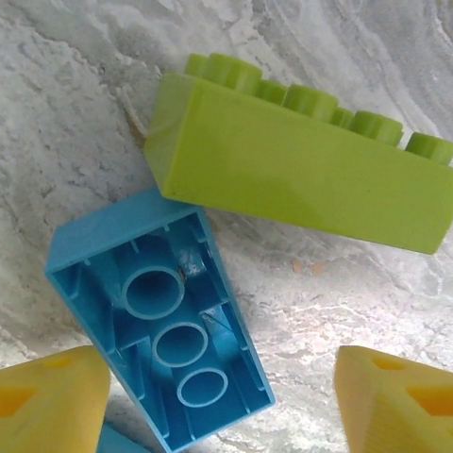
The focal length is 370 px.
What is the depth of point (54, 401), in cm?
6.6
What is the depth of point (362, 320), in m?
0.13
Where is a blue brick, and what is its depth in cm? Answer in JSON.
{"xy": [134, 266], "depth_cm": 7.4}
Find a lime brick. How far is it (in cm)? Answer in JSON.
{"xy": [240, 142], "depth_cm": 6.0}
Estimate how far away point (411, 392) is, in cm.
6.8
